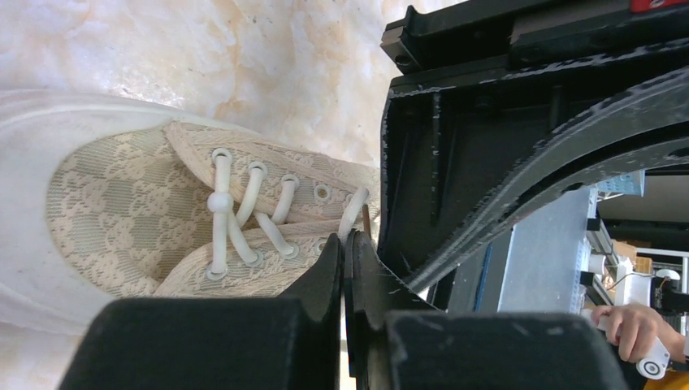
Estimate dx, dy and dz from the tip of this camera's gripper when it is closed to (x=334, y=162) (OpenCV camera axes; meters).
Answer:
(-0.008, -0.035, 0.025)

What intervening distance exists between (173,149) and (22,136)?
0.043 metres

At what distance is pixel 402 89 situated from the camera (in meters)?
0.137

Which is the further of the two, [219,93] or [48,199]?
[219,93]

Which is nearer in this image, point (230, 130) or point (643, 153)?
point (643, 153)

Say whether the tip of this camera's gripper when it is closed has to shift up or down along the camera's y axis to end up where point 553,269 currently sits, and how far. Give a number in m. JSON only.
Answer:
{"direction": "down", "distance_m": 0.114}

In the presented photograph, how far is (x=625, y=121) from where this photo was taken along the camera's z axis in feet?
0.320

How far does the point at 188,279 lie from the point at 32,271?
45mm

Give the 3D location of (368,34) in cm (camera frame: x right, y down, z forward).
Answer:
(1.5, -12.9, 28.2)

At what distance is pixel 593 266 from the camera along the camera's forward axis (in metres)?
0.812

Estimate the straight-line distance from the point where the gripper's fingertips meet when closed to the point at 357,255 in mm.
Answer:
34

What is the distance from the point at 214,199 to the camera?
0.134 metres

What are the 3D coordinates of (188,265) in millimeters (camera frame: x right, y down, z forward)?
(-62, 27, 133)

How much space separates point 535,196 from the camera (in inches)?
4.87

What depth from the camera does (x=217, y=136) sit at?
0.470ft

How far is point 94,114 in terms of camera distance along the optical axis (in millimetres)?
116

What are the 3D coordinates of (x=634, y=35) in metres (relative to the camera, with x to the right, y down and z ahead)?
(0.074, -0.042, 0.091)

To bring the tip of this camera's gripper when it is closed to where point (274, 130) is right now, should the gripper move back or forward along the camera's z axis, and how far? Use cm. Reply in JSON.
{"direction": "forward", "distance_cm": 7.2}

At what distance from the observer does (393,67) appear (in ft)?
1.001

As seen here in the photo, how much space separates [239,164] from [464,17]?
0.331 ft

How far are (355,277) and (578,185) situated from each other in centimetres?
9.2

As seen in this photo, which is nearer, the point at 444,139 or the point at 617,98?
the point at 617,98

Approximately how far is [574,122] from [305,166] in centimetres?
10.6

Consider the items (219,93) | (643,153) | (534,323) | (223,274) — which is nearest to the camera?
(534,323)

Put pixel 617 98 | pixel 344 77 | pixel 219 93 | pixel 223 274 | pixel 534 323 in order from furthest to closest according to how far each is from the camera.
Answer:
pixel 344 77 → pixel 219 93 → pixel 223 274 → pixel 617 98 → pixel 534 323

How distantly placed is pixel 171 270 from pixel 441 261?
0.347 ft

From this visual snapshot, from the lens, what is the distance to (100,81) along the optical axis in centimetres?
15.6
